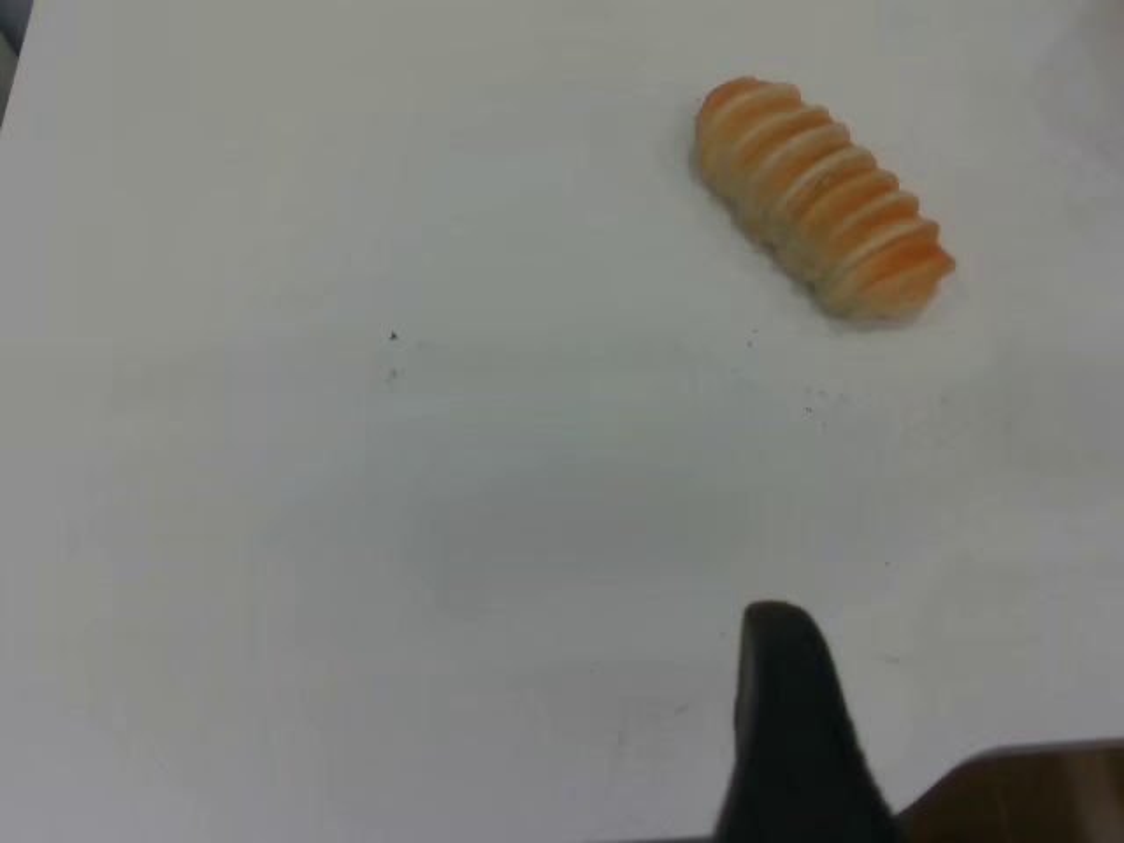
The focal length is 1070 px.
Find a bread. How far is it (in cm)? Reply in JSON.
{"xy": [810, 194], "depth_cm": 48.2}
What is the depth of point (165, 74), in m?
0.582
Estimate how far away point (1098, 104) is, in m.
0.552
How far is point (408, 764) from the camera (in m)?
0.415
